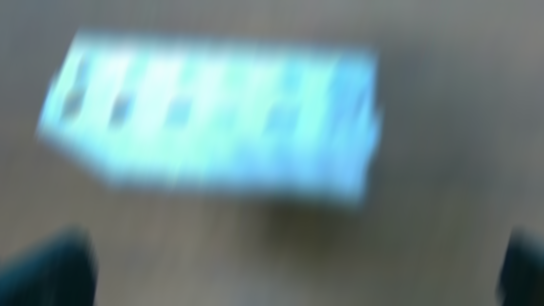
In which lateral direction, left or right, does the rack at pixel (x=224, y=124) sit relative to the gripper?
left
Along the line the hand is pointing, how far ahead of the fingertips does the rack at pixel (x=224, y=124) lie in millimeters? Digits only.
133
